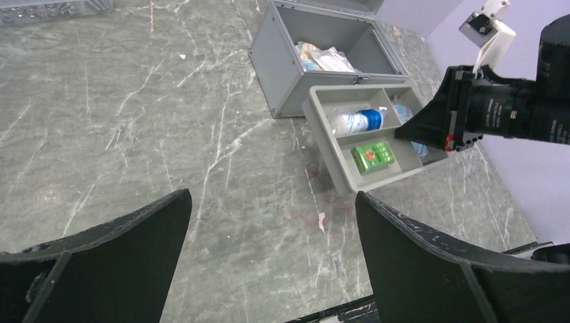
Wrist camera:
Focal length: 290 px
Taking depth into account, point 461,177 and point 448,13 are 23 inches apart.
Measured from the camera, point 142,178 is 15 inches away.
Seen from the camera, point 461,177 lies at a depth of 27 inches.
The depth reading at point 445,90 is 14 inches.
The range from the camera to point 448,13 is 36 inches.
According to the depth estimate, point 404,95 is 19 inches from the camera.
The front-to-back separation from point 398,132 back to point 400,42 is 18 inches.
